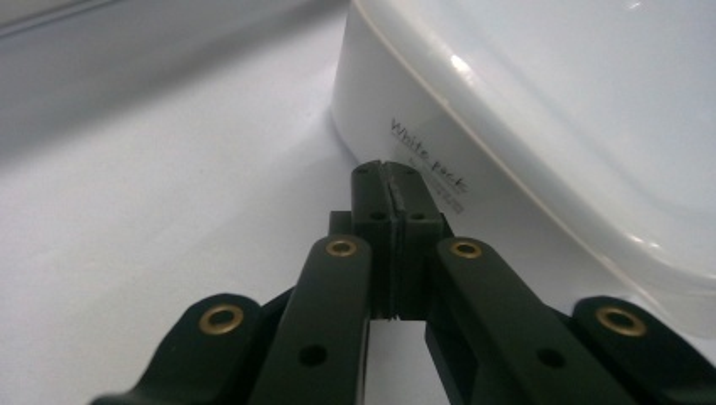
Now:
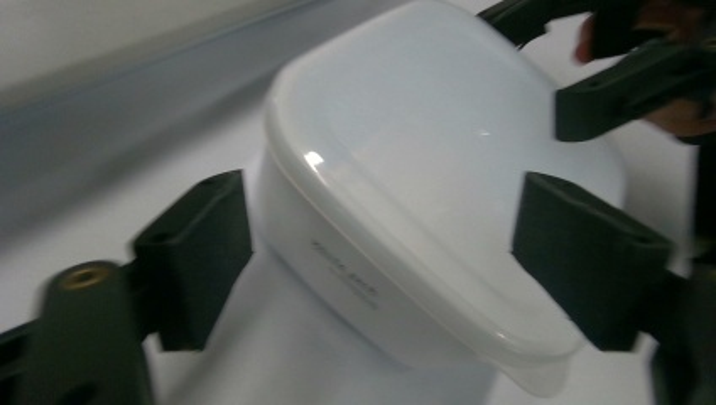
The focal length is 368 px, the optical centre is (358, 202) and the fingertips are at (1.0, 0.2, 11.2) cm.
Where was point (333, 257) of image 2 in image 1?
[415, 141]
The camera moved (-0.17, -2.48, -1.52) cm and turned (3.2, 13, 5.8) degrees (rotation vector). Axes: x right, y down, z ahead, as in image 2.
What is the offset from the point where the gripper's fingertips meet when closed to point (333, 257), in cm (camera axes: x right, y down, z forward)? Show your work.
Same point in image 1: (415, 141)
Lens distortion: small
With the camera's turn undone = (415, 141) rotated by (-3.2, -13, -5.8) degrees = (326, 161)
Shift in y = 161 - 257 = -96 px
Pixels from centre = 161 - 202 = -41 px
Depth = (focal length * move down - pixels from centre * move ahead) / shift = (368 * (-2.48) - (-41) * (-1.52)) / (-96) = (-912.64 - 62.32) / (-96) = -974.96 / (-96) = 10.2 cm
Right of the camera = (x - centre x) * depth / focal length = (333 - 358) * 10.2 / 368 = -0.7 cm
Down from the camera = (y - centre y) * depth / focal length = (257 - 202) * 10.2 / 368 = 1.5 cm
From the fingertips = (right, down, depth) - fingertips = (-0.7, 1.5, 10.2) - (1.0, 0.2, 11.2) = (-1.7, 1.3, -1.0) cm
Between the fingers? yes
